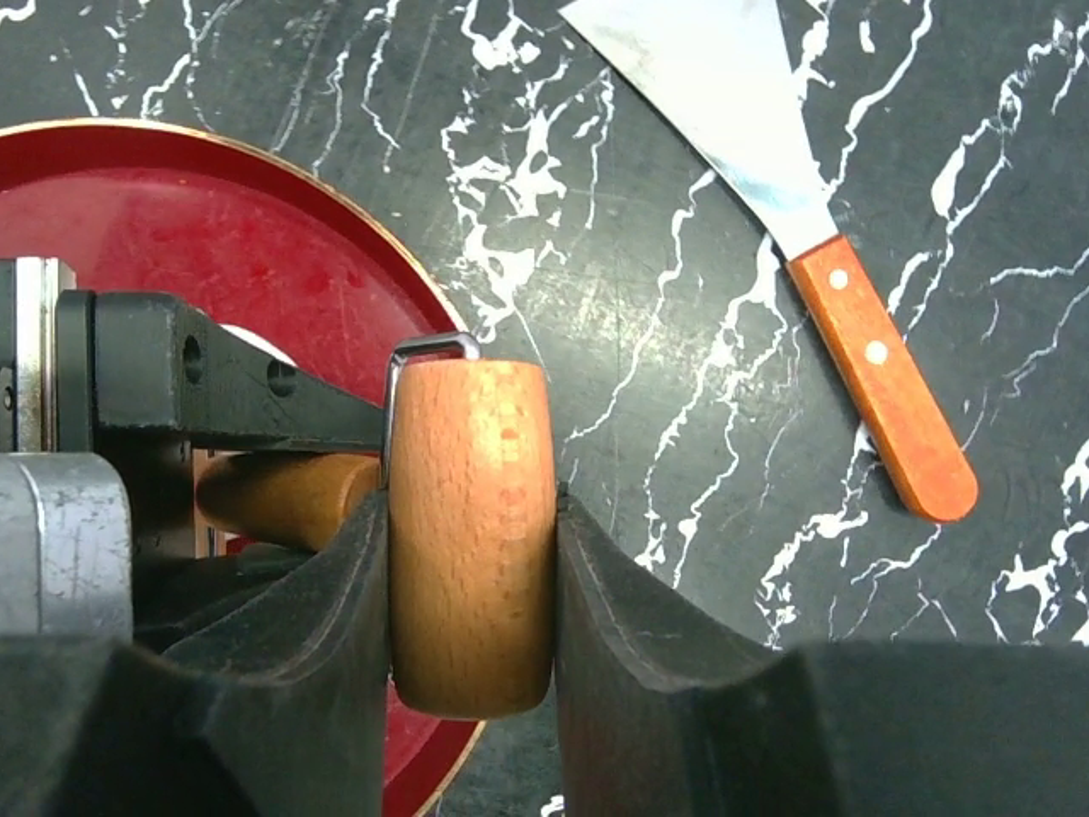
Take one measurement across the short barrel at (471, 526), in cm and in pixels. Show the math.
Physical size ≈ 2.8 cm
Edge pixels: (388, 526), (553, 526)
Size in pixels = 553 - 388 = 165 px
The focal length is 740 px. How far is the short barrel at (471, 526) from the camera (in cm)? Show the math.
Depth = focal length × physical size / size in pixels = 740 × 2.8 / 165 = 12.6 cm
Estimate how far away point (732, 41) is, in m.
0.279
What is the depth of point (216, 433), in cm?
13.1
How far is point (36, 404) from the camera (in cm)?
11.2
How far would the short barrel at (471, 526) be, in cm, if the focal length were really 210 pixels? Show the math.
Depth = focal length × physical size / size in pixels = 210 × 2.8 / 165 = 3.6 cm
